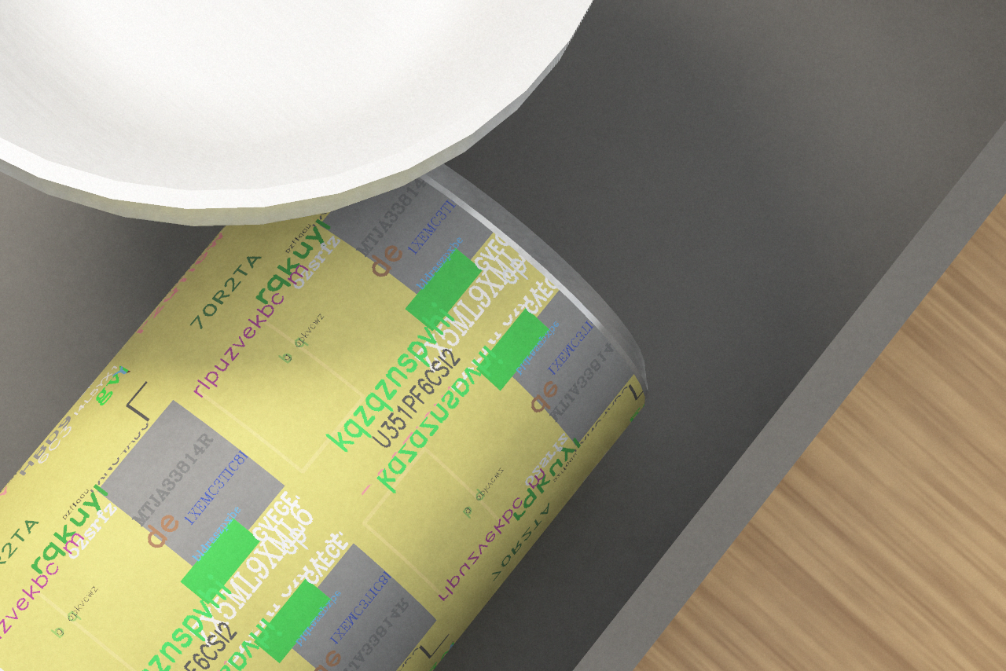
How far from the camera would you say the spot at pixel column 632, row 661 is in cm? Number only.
41.7
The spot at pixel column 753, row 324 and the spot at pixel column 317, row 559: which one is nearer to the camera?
spot at pixel column 317, row 559
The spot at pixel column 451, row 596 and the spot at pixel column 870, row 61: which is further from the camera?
spot at pixel column 870, row 61
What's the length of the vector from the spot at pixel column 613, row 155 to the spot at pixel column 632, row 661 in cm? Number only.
12.3
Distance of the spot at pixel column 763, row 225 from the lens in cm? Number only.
50.6
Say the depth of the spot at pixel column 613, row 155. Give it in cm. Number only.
50.7
